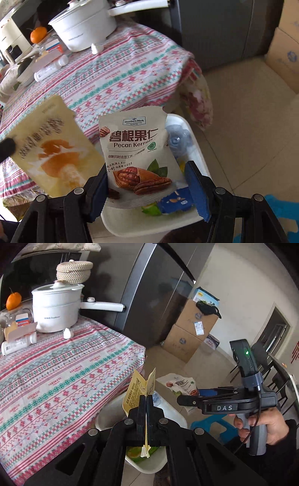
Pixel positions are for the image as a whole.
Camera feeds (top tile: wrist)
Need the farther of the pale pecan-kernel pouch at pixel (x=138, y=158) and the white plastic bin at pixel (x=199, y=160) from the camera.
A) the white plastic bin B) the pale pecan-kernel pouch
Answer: A
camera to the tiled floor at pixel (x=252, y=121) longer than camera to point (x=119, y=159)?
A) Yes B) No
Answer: A
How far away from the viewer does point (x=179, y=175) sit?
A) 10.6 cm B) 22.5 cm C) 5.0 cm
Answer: A
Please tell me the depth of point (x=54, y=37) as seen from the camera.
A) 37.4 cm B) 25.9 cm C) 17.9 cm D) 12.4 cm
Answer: A
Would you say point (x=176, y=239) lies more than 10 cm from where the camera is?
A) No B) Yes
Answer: B
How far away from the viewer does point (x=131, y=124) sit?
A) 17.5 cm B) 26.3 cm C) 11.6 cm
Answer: C
